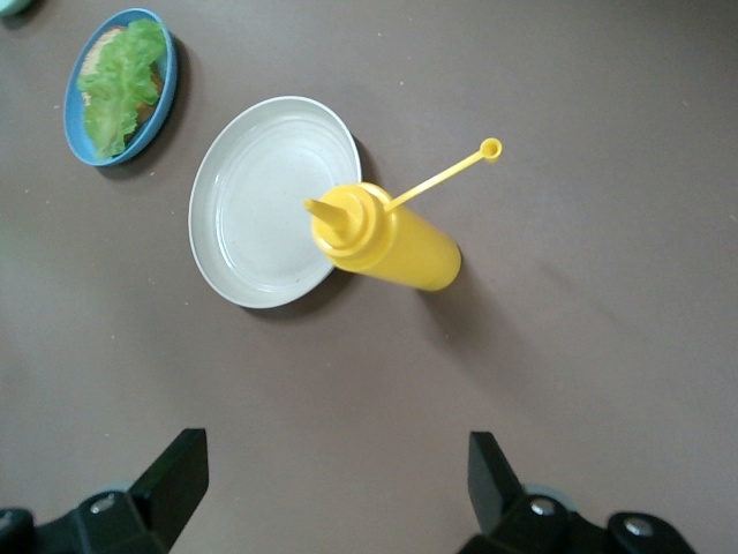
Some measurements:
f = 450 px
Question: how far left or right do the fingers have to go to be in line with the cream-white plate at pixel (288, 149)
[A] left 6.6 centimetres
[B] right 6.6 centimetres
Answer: [A] left 6.6 centimetres

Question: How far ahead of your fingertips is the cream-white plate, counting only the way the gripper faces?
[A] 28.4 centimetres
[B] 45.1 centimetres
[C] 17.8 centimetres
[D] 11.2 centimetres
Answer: [A] 28.4 centimetres

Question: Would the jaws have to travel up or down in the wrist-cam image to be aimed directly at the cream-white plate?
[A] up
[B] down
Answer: [A] up

